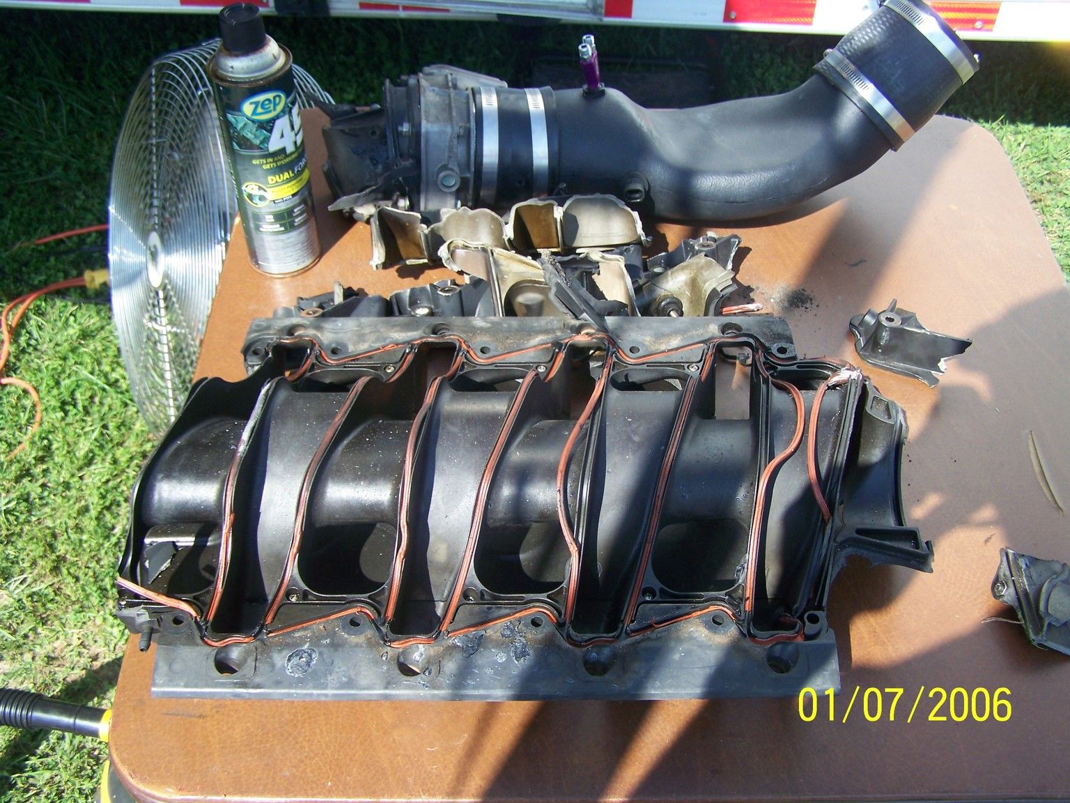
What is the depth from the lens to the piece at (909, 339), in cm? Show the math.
Opposite edges: (849, 320), (944, 370)
Physical span parallel to the image plane: about 9.3 cm
Span in pixels = sqrt((944 - 849)^2 + (370 - 320)^2) = 107 px
Focal length: about 1170 px
Distance from the camera = focal length * physical span / span in pixels = 1170 * 9.3 / 107 = 101.7 cm
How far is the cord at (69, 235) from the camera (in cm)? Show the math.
Opposite edges: (32, 242), (107, 226)
Physical span parallel to the image plane: about 14.3 cm
Span in pixels = sqrt((107 - 32)^2 + (242 - 226)^2) = 77 px
Distance from the camera = focal length * physical span / span in pixels = 1170 * 14.3 / 77 = 217.3 cm
